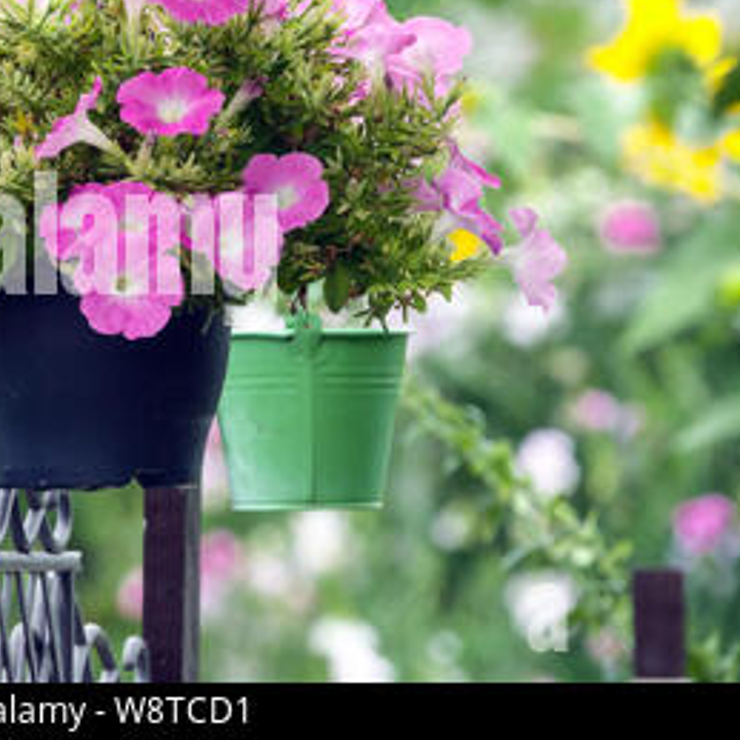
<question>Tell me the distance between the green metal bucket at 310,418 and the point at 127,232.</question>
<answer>36 centimeters</answer>
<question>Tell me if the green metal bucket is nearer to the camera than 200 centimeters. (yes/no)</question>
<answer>yes</answer>
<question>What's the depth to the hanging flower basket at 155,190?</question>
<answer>138 centimeters</answer>
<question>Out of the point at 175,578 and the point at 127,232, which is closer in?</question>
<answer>the point at 127,232</answer>
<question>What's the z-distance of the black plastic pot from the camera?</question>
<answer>144 centimeters</answer>
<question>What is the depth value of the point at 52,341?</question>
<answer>143 centimeters</answer>
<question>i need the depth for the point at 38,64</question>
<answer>141 centimeters</answer>
